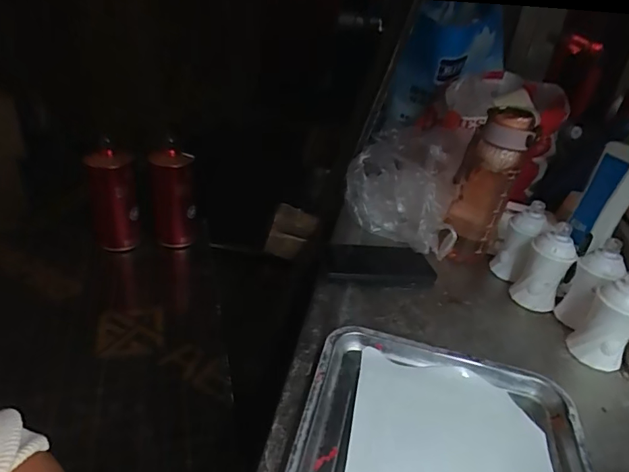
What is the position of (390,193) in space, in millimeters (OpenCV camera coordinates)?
(120, -68, 720)

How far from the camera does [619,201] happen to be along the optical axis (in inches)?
28.10

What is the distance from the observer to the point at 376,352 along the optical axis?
0.50m

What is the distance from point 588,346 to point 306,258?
525mm

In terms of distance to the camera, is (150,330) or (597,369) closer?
(597,369)

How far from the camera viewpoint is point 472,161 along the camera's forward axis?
659 millimetres

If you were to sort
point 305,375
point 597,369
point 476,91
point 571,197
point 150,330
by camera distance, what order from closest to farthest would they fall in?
point 305,375, point 597,369, point 150,330, point 571,197, point 476,91

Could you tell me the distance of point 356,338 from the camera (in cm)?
50.3

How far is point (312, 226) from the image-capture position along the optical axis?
930mm

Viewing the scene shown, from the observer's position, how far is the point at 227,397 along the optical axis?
1.986ft

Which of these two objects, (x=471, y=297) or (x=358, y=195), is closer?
(x=471, y=297)

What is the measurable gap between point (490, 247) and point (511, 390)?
0.30 m

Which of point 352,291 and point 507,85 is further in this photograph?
point 507,85

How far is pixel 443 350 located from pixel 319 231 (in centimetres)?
44.9

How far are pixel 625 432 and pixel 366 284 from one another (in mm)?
320

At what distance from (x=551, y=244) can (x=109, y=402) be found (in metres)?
0.60

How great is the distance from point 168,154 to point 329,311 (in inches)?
18.11

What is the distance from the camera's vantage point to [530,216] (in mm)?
639

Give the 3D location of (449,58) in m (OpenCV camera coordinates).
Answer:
(0.268, -0.353, 0.904)

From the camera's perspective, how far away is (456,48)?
89.5 cm

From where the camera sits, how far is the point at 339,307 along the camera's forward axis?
566 millimetres

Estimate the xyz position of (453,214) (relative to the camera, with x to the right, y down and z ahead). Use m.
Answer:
(0.215, -0.033, 0.703)

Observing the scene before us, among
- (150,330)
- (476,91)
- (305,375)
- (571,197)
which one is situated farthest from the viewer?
(476,91)
